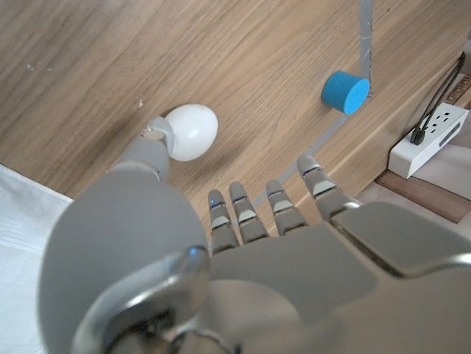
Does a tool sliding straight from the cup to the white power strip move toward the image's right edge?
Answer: Yes
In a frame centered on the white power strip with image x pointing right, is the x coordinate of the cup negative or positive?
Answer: Negative
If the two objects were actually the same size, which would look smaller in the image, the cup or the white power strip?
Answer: The white power strip
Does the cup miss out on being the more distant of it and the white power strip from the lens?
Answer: Yes
